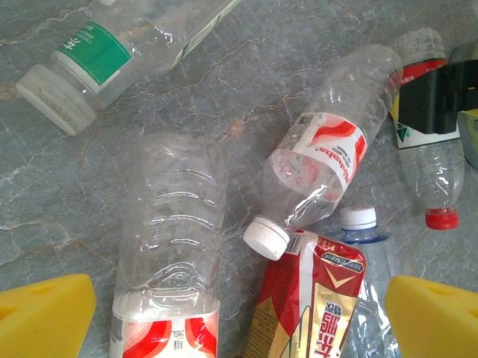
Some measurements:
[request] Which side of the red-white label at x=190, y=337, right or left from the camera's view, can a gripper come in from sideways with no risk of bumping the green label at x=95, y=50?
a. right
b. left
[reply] a. right
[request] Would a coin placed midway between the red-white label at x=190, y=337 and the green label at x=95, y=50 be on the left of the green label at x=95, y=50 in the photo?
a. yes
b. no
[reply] b. no
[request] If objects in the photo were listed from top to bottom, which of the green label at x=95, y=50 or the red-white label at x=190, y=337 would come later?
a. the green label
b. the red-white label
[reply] b. the red-white label
